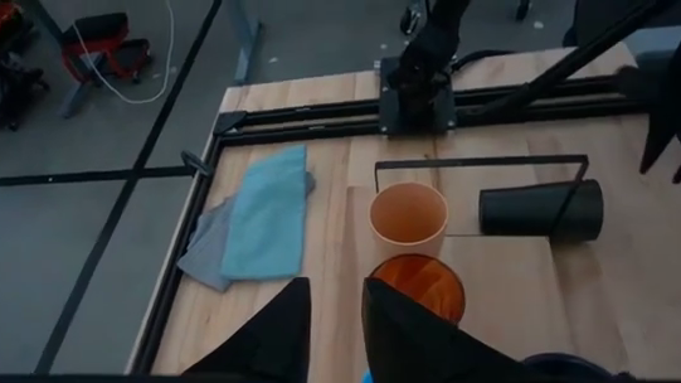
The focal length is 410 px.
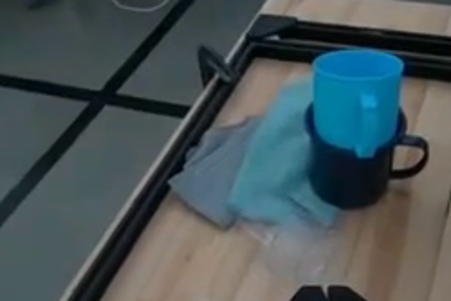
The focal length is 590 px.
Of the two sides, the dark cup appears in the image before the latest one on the right.
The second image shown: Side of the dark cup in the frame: right.
